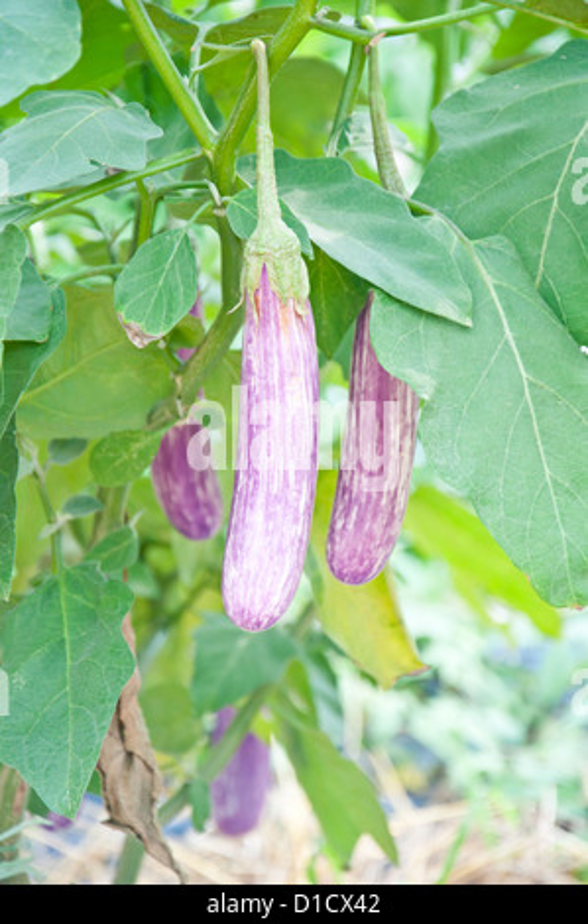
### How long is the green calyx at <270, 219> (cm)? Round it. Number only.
10

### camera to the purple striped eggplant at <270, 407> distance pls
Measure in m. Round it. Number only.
0.68

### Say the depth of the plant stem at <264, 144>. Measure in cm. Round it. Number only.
68

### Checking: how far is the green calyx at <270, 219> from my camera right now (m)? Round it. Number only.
0.68

